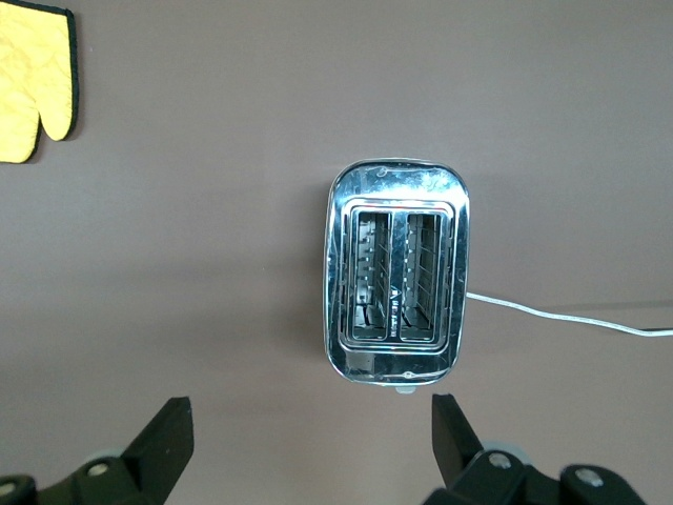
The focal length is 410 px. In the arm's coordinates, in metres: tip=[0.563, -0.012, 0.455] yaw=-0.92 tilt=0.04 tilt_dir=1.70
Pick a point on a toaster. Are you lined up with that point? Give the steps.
Toaster: pixel (398, 273)
Going straight down, the gripper lands at: (335, 284)
Offset right in the picture ≈ 0.069 m
Offset up in the picture ≈ 0.009 m
Picture right, in the arm's axes = (cos(yaw), sin(yaw)) = (cos(-0.92), sin(-0.92)) = (0.606, -0.796)
Picture up, in the arm's axes = (-sin(yaw), cos(yaw)) = (0.796, 0.606)
Move = offset right × picture right + offset up × picture up = 0.069 × (0.606, -0.796) + 0.009 × (0.796, 0.606) = (0.049, -0.049) m
Target = tip + move = (0.563, -0.012) + (0.049, -0.049) = (0.612, -0.061) m
Distance to move = √(0.049² + (-0.049)²) = 0.069 m
Lined up (within 0.02 m)? 0.069 ≥ 0.02, so no
